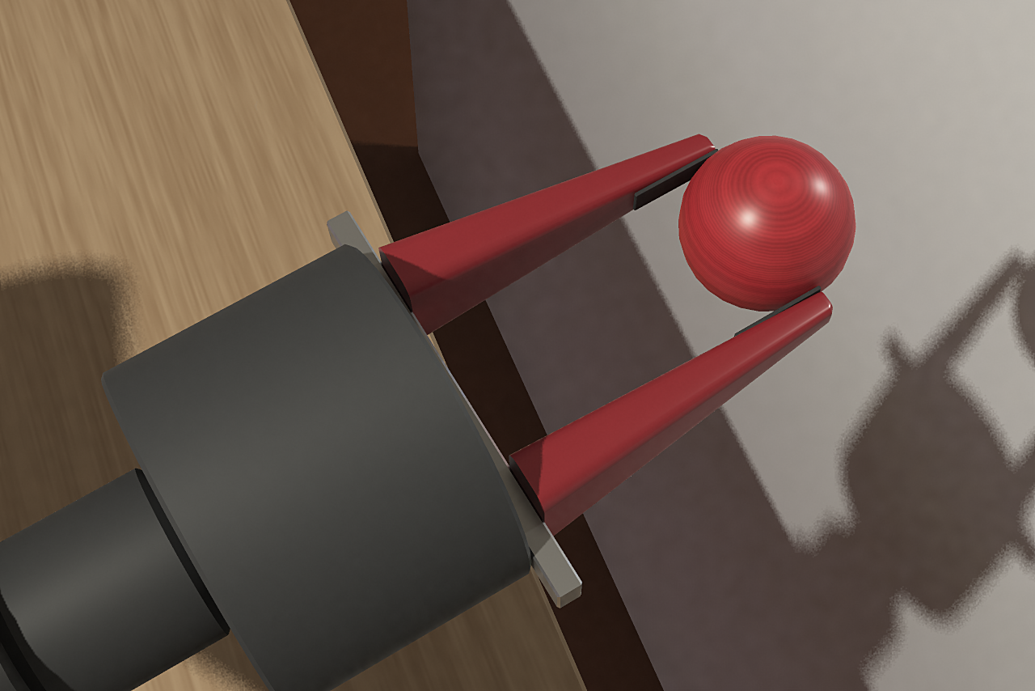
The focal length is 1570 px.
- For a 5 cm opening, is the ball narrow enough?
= Yes.
